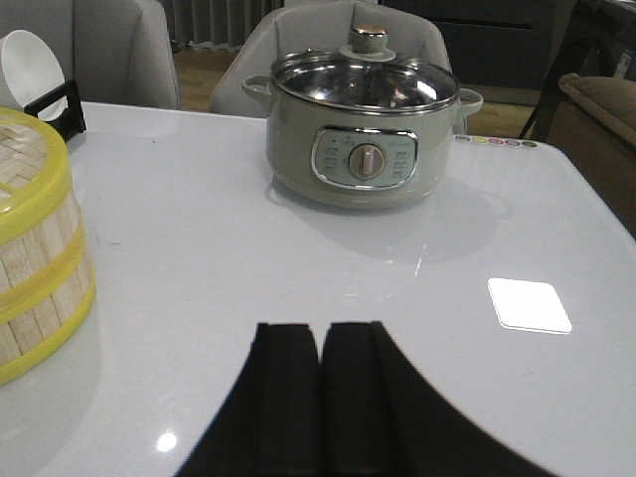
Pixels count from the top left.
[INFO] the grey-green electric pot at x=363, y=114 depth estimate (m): 0.525
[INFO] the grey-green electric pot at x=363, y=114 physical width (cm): 25.1
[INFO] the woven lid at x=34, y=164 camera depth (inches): 14.7
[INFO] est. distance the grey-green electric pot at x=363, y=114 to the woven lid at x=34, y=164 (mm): 313
